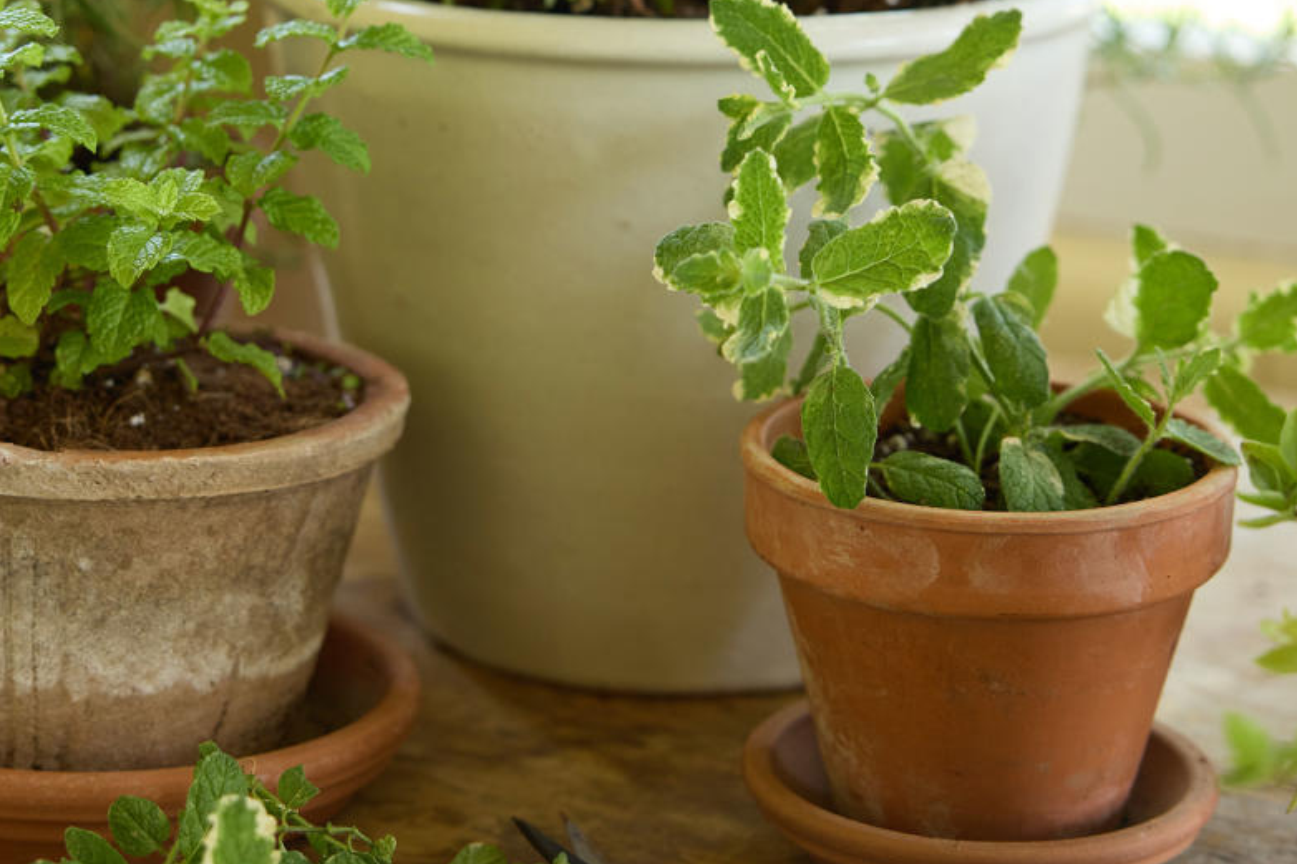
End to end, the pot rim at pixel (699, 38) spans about 0.22 m.
